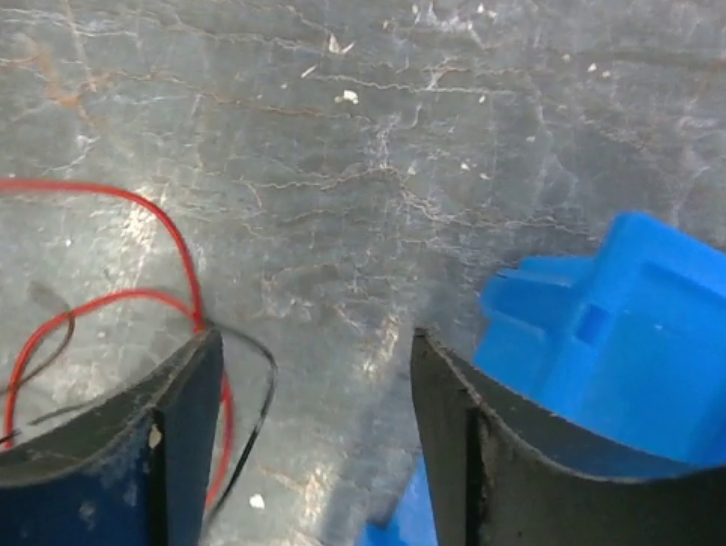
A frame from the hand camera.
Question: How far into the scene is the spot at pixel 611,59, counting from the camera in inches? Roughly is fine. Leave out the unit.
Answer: 11

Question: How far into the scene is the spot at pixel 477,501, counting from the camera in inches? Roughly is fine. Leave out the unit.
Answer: 4

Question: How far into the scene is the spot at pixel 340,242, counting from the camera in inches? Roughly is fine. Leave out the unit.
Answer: 11

